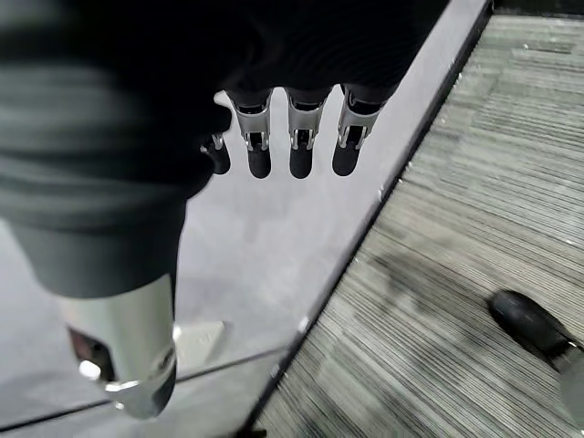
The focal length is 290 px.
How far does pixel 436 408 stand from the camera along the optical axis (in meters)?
0.551

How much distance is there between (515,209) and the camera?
21.04 inches

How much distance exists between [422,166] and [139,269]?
2.317 feet

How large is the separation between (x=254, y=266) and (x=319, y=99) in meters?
0.359

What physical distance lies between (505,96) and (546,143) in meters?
0.127

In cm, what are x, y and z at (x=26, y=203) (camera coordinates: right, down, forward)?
(-4.7, -0.6, 5.4)

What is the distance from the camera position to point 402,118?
0.544 m

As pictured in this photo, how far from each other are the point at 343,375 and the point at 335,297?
0.178 meters

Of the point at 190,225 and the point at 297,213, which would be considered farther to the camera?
the point at 297,213

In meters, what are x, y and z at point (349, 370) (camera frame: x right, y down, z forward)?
(0.168, 0.318, 0.662)

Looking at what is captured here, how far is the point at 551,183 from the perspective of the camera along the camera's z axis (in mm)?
509

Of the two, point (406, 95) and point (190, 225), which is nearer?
point (190, 225)

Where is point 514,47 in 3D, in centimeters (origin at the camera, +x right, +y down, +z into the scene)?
(48.8, -37.9, 57.8)

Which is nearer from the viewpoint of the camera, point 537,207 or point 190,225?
point 190,225

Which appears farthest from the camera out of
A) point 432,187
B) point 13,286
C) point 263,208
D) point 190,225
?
point 432,187

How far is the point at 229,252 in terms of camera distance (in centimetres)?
40.3

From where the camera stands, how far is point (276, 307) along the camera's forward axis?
566mm

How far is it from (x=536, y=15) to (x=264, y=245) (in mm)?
712

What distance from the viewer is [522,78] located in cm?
56.1

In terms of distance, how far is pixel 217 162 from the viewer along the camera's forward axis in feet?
0.541

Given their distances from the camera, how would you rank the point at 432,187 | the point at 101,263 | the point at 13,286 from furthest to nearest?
the point at 432,187
the point at 13,286
the point at 101,263

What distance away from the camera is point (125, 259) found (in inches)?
2.48

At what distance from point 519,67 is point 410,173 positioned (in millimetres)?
282
